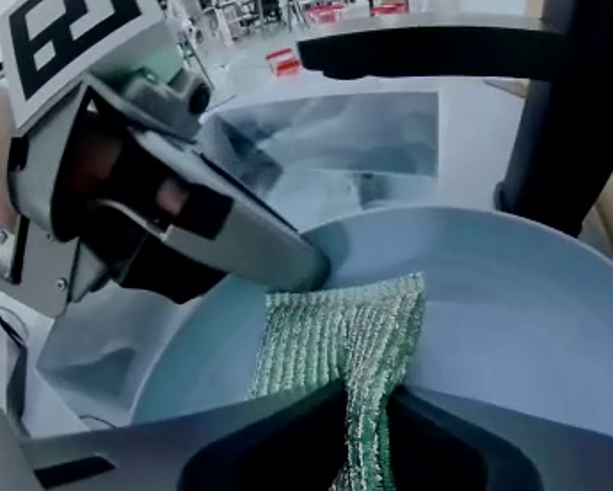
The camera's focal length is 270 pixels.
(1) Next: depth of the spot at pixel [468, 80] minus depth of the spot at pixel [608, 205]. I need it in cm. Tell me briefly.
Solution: About 16.0 centimetres.
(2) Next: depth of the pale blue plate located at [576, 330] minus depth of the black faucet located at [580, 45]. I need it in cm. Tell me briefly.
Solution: About 2.9 centimetres.
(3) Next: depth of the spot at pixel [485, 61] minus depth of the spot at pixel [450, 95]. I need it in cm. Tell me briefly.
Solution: About -18.6 centimetres.
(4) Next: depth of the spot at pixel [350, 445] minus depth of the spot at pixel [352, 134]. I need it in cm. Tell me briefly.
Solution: About -27.4 centimetres.
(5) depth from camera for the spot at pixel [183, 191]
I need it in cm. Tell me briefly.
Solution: That's 10.5 centimetres.
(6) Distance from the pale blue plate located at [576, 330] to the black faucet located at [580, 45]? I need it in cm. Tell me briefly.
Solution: About 12.3 centimetres.
